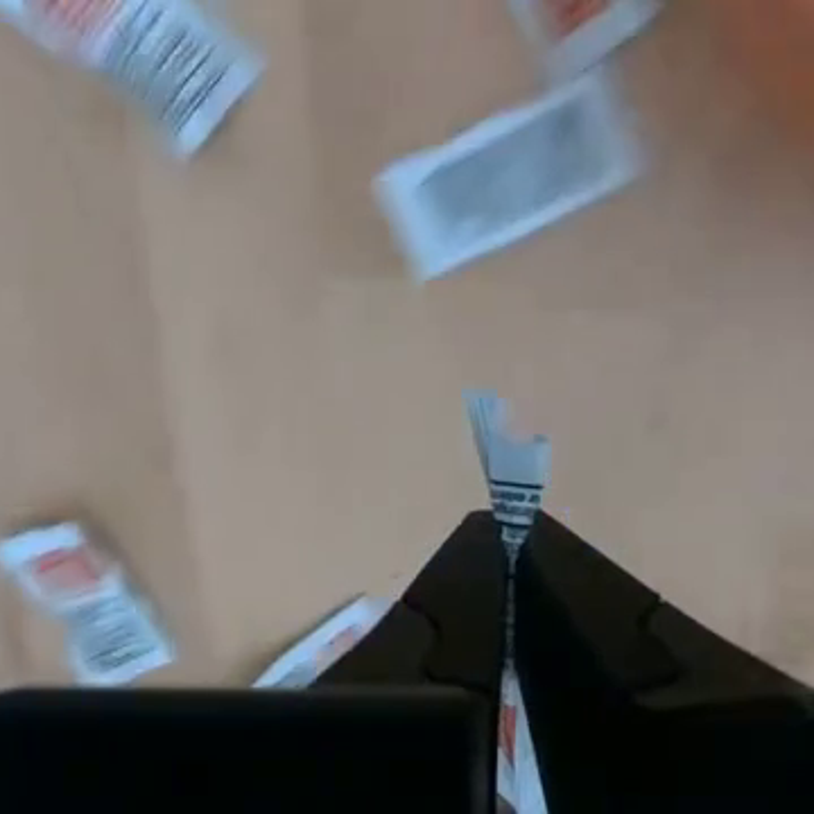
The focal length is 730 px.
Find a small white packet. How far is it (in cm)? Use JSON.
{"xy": [548, 157], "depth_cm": 18.9}
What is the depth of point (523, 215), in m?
0.20
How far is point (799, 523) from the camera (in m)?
0.23
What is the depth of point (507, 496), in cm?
10.6
